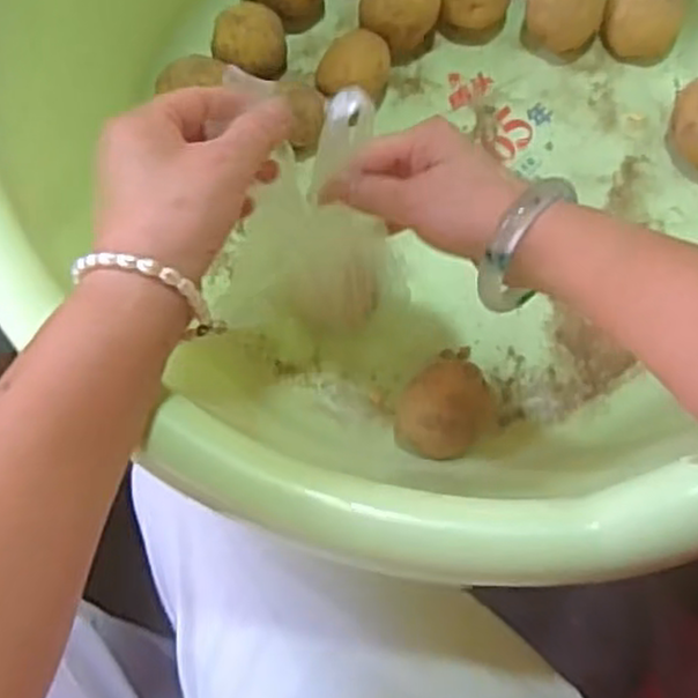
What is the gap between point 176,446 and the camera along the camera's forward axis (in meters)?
0.36

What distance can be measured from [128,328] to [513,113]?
418mm

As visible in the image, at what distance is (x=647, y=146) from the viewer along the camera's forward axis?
627 mm

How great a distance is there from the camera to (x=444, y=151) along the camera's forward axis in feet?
1.33

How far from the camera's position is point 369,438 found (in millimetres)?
565

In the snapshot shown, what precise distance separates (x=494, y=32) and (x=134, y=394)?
466 mm

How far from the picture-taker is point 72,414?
0.30 meters

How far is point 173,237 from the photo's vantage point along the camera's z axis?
1.066 ft

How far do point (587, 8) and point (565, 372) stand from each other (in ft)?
0.89

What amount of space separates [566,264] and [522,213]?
3.1 cm

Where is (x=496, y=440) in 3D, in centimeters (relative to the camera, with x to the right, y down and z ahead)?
(9.9, 5.7, 56.7)

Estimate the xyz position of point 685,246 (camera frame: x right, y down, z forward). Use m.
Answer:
(0.138, -0.043, 0.341)

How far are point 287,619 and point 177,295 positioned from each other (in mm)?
199

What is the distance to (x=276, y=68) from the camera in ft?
2.08

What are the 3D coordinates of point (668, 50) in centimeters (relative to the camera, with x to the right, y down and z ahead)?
(25.6, -23.9, 64.7)

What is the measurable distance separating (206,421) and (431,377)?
21.0cm

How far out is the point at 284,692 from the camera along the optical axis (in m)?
0.44

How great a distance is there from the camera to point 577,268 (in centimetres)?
37.2
